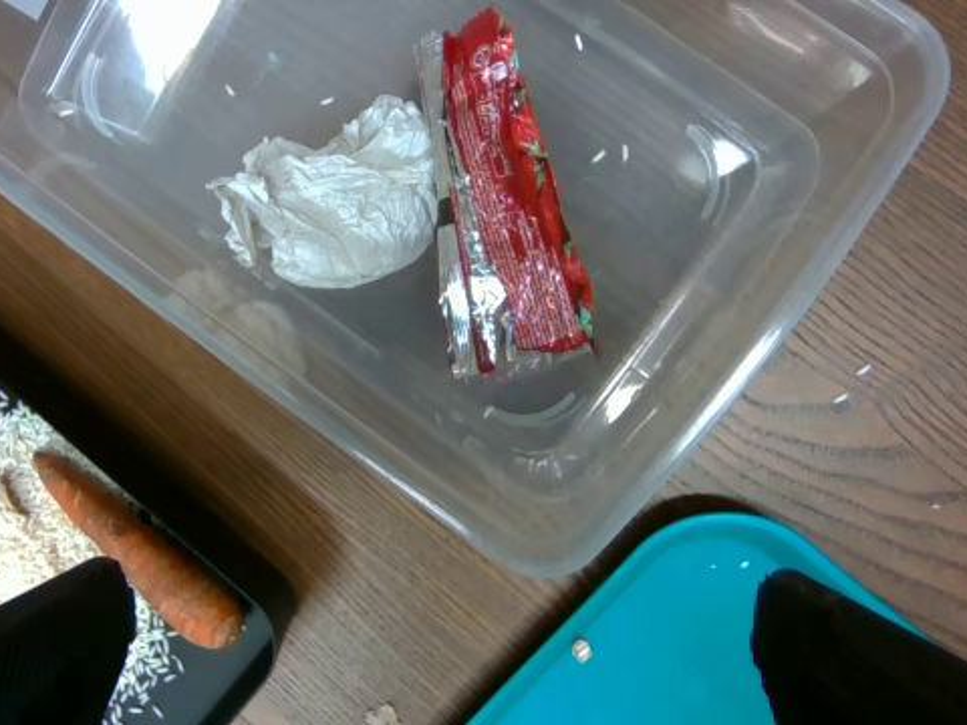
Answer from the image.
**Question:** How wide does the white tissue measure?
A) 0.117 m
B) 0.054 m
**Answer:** B)

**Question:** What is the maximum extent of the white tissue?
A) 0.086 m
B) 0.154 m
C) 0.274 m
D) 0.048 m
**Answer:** A)

